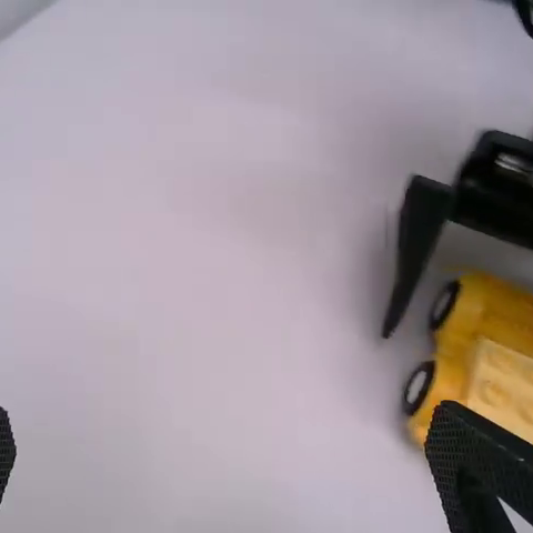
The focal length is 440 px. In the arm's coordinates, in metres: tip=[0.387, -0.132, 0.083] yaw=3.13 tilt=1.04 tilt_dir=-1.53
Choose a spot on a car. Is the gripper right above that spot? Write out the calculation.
Car: pixel (496, 363)
Where the gripper would land: (241, 491)
Offset right in the picture ≈ 0.108 m
Offset up in the picture ≈ 0.042 m
Picture right, in the arm's axes = (cos(yaw), sin(yaw)) = (cos(3.13), sin(3.13)) = (-1.000, 0.012)
Picture up, in the arm's axes = (-sin(yaw), cos(yaw)) = (-0.012, -1.000)
Move = offset right × picture right + offset up × picture up = 0.108 × (-1.000, 0.012) + 0.042 × (-0.012, -1.000) = (-0.109, -0.041) m
New position = tip + move = (0.387, -0.132) + (-0.109, -0.041) = (0.278, -0.173) m
Length of the move = √((-0.109)² + (-0.041)²) = 0.116 m
Lined up (within 0.02 m)? 0.116 ≥ 0.02, so no
